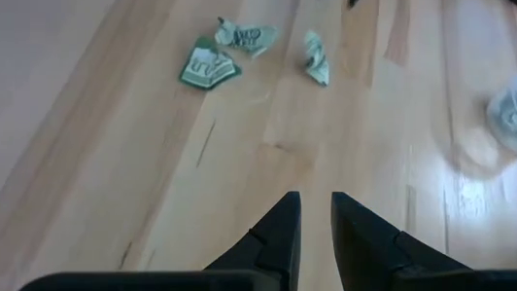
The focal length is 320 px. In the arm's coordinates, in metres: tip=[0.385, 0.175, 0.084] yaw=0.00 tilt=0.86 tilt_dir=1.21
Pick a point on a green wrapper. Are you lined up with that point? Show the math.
Green wrapper: pixel (211, 68)
Going straight down, the gripper lands at: (250, 247)
Offset right in the image ≈ -0.037 m
Offset up in the image ≈ 0.113 m
Image right, in the arm's axes = (cos(yaw), sin(yaw)) = (cos(0.00), sin(0.00)) = (1.000, 0.000)
Image up, in the arm's axes = (-sin(yaw), cos(yaw)) = (0.000, 1.000)
Move = offset right × image right + offset up × image up = -0.037 × (1.000, 0.000) + 0.113 × (0.000, 1.000) = (-0.037, 0.113) m
Target = tip + move = (0.385, 0.175) + (-0.037, 0.113) = (0.348, 0.288) m
Distance to move = √((-0.037)² + 0.113²) = 0.119 m
Lined up (within 0.02 m)? 0.119 ≥ 0.02, so no
